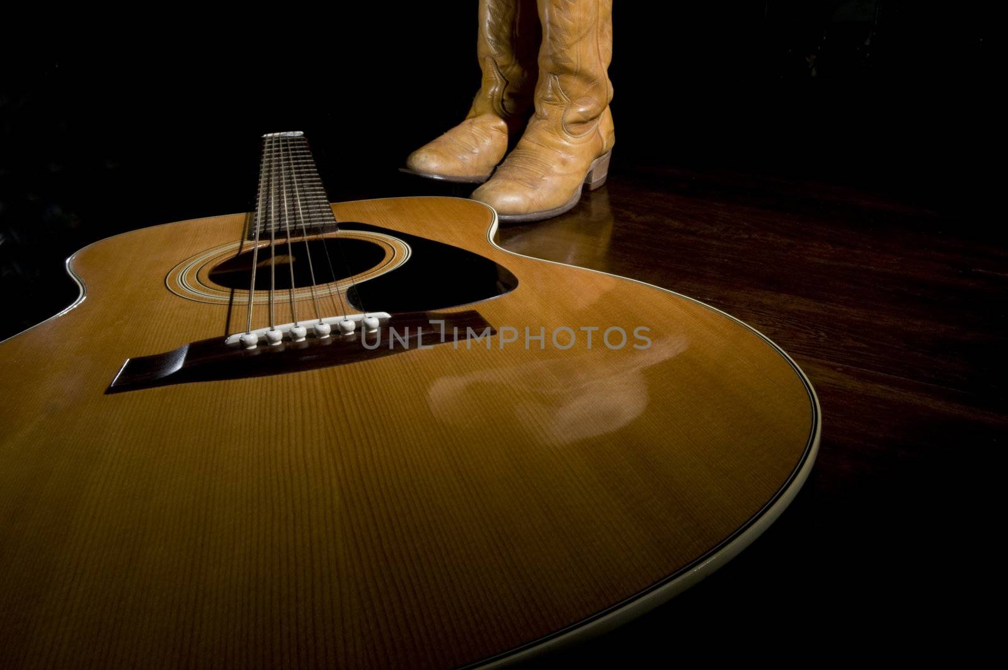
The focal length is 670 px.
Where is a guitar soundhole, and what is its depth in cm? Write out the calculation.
Position in the image: (297, 259)
Opposite edges: (209, 275), (384, 251)
Apparent size = √((384 - 209)² + (275 - 251)²) = 177 px
Physical size ≈ 10.2 cm
Depth = focal length × physical size / apparent size = 670 × 10.2 / 177 = 38.6 cm
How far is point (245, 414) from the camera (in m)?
0.26
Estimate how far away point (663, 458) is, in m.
0.24
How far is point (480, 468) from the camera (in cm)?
23.3
